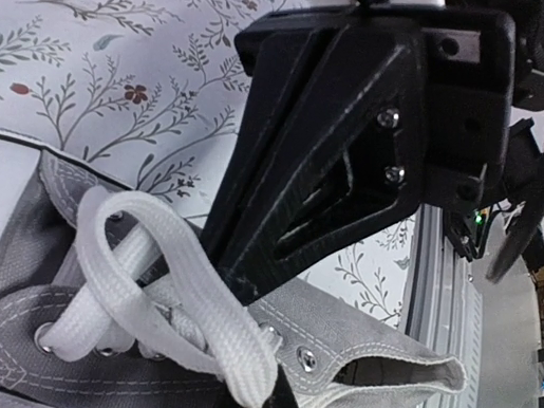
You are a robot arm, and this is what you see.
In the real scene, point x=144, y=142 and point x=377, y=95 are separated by 12.4 centimeters, point to point.
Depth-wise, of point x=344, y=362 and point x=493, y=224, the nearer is point x=344, y=362.
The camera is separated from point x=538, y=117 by 32.7 centimeters.
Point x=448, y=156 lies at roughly 11.2 centimeters from the camera.
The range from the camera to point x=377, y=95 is 8.5 centimeters.
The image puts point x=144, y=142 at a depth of 17.0 centimeters.
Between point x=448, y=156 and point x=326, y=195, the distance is 4.4 centimeters.
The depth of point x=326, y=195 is 11.5 centimeters.
